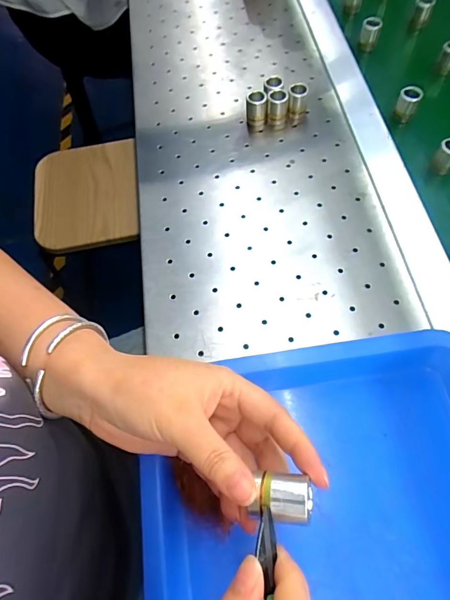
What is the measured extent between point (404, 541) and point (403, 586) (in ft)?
0.09

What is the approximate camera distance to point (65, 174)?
31.57 inches

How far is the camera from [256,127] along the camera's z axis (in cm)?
44.0

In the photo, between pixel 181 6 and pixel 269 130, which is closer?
pixel 269 130

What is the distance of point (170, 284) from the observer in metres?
0.36

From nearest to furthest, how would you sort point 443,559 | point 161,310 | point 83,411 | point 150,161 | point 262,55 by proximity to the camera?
point 83,411 < point 443,559 < point 161,310 < point 150,161 < point 262,55

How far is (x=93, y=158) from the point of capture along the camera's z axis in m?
0.79

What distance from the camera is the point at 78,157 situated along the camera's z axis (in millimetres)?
794

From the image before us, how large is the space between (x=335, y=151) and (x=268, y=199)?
0.10m

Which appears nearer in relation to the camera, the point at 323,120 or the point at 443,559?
the point at 443,559

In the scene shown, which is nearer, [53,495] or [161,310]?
[53,495]

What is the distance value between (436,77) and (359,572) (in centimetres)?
53.4

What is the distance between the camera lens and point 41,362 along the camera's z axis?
0.23 m

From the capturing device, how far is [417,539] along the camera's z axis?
0.26 metres

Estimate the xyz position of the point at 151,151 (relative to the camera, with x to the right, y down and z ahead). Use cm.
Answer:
(-8.3, -16.9, 43.4)

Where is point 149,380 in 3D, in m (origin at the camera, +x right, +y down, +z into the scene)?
(-0.042, 0.045, 0.211)

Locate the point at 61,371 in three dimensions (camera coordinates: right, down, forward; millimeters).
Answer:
(-97, 43, 226)

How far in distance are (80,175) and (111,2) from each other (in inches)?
13.41

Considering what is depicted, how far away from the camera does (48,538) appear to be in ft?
0.72

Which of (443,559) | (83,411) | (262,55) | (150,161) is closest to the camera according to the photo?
(83,411)

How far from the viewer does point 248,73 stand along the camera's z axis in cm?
47.7

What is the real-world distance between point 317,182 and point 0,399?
344 millimetres

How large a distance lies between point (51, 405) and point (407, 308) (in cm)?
29.1
